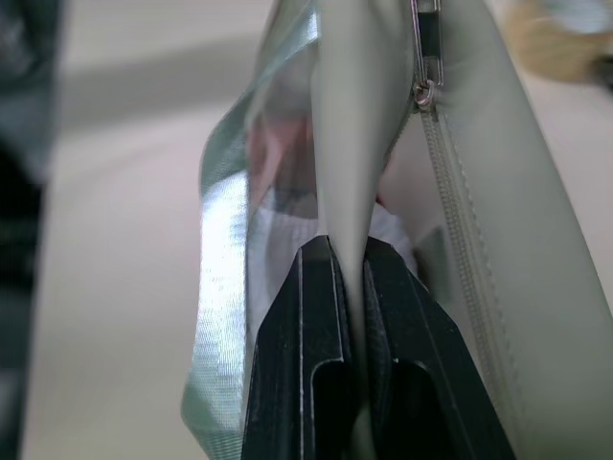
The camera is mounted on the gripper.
**Which sits in front relative to the camera, the spot at (479, 388) or the spot at (417, 109)?**
spot at (479, 388)

**Which sits in front relative to the camera, the spot at (378, 401) or the spot at (381, 151)?**
spot at (378, 401)

**At what distance from the camera does the spot at (348, 238) appear in meters? A rough figure will do. Digits only.**
0.08

**Estimate depth: the spot at (338, 299). Measure in meters. A rough figure will do. Digits only.**
0.07

**Let me know the depth of the spot at (331, 216). Measure in meters. A rough figure will do. Digits only.**
0.08

**Roughly how far is the spot at (479, 388) from the spot at (381, 151) in the actual scene in meters? A rough figure will do. Digits only.**
0.05

